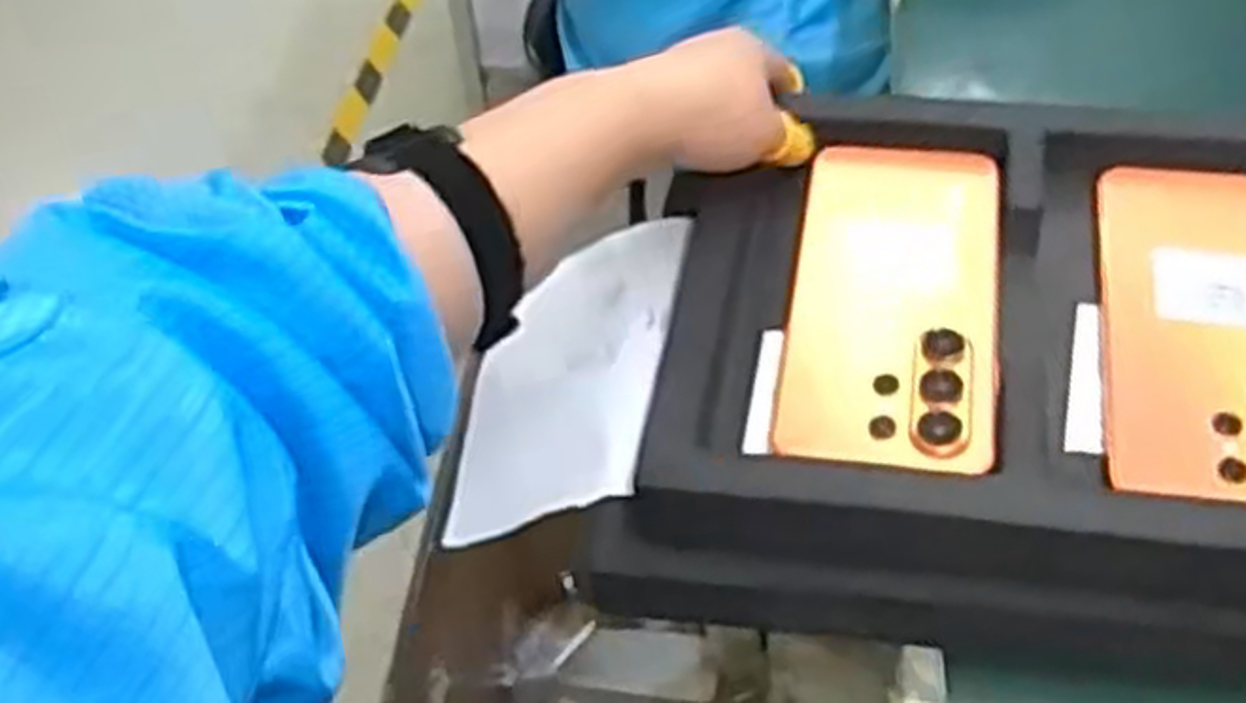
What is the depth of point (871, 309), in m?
0.490
